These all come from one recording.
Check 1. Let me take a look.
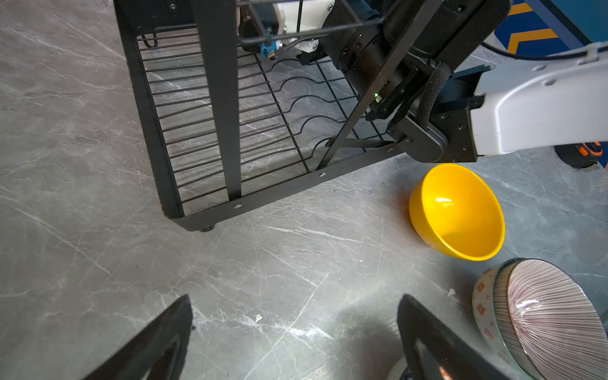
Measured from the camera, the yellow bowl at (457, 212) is 30.0 centimeters away.
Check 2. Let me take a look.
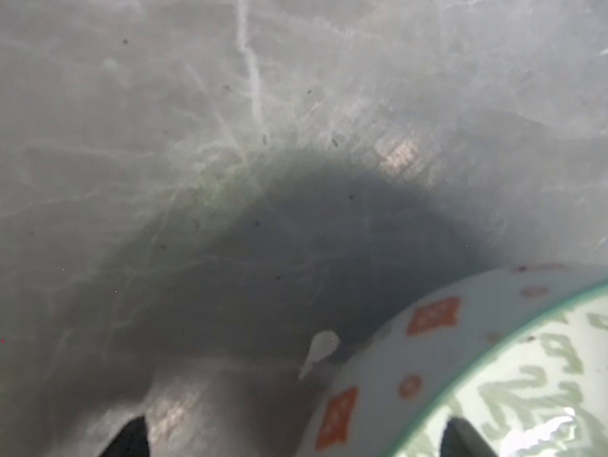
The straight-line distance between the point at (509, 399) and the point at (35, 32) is 13.8 centimeters.
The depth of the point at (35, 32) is 8.7 centimeters.
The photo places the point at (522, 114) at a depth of 12.9 centimeters.
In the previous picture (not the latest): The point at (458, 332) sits 26.5 centimeters from the camera.
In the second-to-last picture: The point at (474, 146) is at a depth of 20.0 centimeters.
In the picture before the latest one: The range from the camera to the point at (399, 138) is 23.2 centimeters.
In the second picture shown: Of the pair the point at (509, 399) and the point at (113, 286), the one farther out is the point at (509, 399).
